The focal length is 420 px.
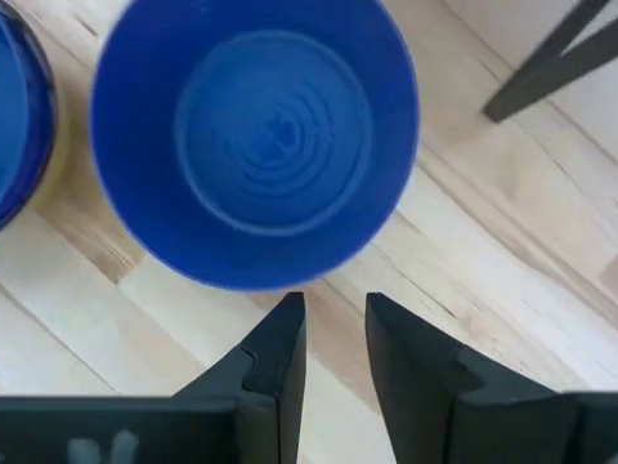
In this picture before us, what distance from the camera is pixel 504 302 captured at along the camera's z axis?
8.30 inches

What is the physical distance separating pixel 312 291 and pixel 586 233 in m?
0.138

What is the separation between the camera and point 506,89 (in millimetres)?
194

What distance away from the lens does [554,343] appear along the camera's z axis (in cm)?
21.0

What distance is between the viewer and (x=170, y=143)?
0.605 feet

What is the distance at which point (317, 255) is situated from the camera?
15.8 centimetres

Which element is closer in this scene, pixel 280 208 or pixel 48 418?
pixel 48 418

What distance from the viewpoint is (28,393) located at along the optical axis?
8.73 inches

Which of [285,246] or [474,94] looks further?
[474,94]

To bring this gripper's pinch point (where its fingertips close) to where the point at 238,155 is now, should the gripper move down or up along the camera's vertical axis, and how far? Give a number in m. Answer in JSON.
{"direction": "up", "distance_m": 0.054}

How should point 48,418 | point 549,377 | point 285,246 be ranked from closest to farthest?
point 48,418 → point 285,246 → point 549,377

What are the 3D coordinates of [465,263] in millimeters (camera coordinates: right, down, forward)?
(78, 16, 212)

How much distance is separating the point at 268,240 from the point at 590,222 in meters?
0.158

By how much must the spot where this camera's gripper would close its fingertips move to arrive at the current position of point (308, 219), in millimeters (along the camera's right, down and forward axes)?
(-7, -25, 80)

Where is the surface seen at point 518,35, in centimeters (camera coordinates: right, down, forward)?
(10.4, -9.8, 21.1)

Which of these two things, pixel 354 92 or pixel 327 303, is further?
pixel 327 303

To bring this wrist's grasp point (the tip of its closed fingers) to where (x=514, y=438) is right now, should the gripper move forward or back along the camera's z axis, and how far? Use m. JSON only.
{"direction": "back", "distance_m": 0.063}

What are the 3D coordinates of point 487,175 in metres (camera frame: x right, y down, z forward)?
(0.088, -0.028, 0.211)

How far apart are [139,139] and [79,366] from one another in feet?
0.435

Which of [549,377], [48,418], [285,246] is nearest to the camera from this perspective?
[48,418]

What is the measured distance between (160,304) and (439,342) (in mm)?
176

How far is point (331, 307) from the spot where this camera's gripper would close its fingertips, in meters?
0.108

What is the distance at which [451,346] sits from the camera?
2.96 inches

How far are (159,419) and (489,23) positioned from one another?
0.237 m

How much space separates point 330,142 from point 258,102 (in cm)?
3.7

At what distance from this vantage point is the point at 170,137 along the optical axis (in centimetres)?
18.4

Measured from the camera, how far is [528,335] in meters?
0.211
